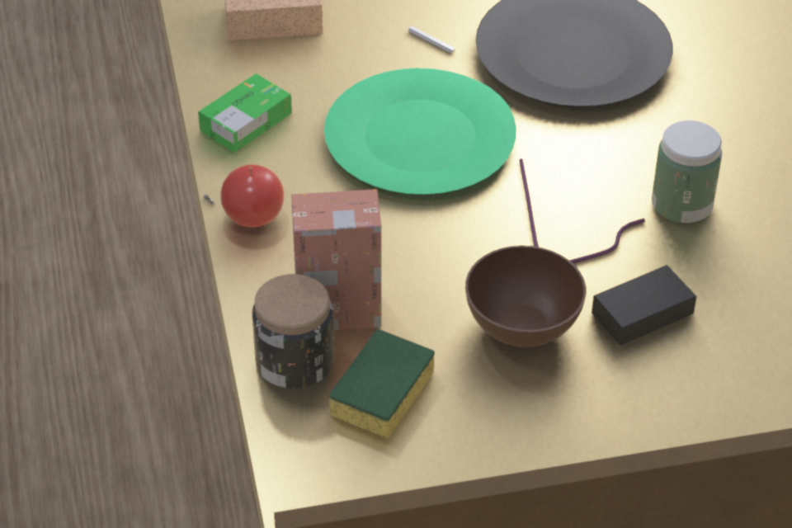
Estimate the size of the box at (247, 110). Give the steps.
Actual span ≈ 11.5 cm
Edge pixels: (209, 136), (281, 88)
Span in pixels = √((281 − 209)² + (136 − 88)²) = 87 px
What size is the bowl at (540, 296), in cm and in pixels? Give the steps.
Actual span ≈ 13.6 cm
Edge pixels: (466, 296), (585, 296)
Span in pixels = 585 − 466 = 119 px
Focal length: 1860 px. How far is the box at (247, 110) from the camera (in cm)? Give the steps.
Distance = focal length × actual span / span in pixels = 1860 × 11.5 / 87 = 245.9 cm
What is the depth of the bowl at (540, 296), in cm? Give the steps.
Distance = focal length × actual span / span in pixels = 1860 × 13.6 / 119 = 212.6 cm
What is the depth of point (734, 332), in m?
2.16
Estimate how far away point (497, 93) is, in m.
2.44
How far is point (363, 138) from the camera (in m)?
2.39
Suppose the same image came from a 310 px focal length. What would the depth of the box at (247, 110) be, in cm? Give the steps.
Distance = focal length × actual span / span in pixels = 310 × 11.5 / 87 = 41.0 cm
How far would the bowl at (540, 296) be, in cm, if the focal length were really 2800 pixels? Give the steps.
Distance = focal length × actual span / span in pixels = 2800 × 13.6 / 119 = 320.0 cm
